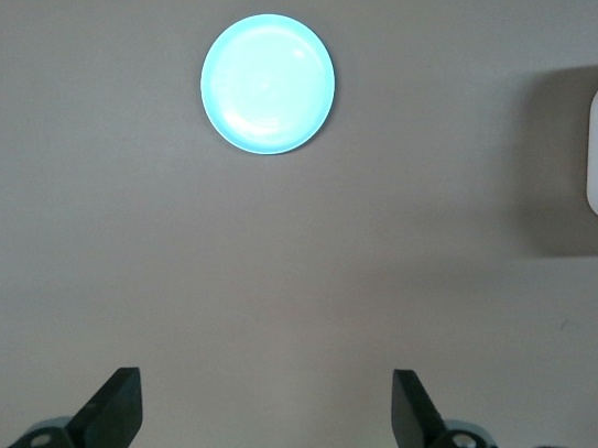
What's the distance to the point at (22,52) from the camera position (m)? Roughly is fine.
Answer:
Approximately 0.62 metres.
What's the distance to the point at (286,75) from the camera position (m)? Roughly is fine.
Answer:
Approximately 0.59 metres.
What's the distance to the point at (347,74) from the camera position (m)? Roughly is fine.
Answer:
Approximately 0.59 metres.
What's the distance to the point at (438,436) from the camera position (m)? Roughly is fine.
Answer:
Approximately 0.11 metres.
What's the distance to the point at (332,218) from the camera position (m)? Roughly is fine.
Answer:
Approximately 0.62 metres.
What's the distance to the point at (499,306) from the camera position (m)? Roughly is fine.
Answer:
Approximately 0.63 metres.
